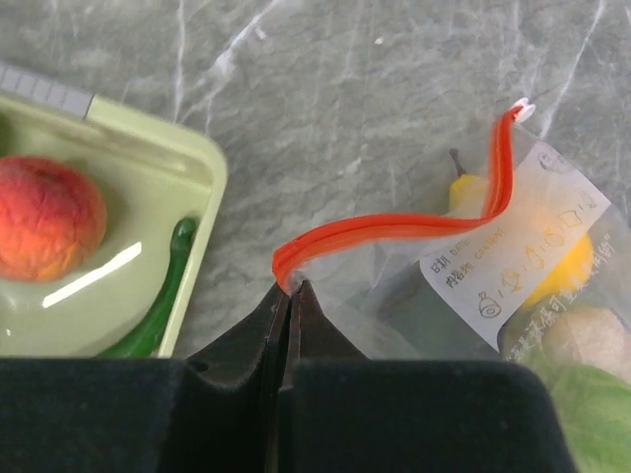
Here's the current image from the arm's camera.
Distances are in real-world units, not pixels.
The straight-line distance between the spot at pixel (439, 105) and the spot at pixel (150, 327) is 23.1 centimetres.
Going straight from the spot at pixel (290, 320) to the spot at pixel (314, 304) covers 1.2 centimetres.
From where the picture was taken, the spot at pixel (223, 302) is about 27.1 centimetres away.
